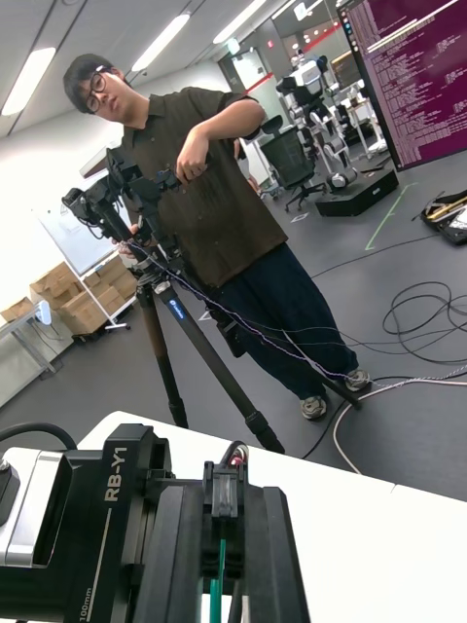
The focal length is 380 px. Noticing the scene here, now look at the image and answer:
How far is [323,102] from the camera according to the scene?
3838mm

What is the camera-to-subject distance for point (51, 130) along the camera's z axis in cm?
485.6

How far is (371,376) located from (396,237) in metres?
1.541

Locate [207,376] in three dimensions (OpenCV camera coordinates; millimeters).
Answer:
(-140, 437, 2630)

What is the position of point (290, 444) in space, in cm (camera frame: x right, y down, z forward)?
(28.2, 59.6, 172.6)

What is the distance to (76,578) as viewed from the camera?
183 millimetres

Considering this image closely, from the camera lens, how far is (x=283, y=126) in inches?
181.57

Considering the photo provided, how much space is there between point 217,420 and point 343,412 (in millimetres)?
748

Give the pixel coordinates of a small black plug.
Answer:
[223, 492]

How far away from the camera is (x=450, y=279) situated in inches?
82.88

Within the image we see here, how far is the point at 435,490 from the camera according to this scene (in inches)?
48.07

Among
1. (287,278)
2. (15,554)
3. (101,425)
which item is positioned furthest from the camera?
(287,278)

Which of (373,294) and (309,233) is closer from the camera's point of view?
(373,294)

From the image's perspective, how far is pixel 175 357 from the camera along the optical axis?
3.184 m

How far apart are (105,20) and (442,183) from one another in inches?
145.89

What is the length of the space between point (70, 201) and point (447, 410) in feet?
4.842

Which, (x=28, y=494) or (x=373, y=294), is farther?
(x=373, y=294)

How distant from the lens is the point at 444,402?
4.835ft
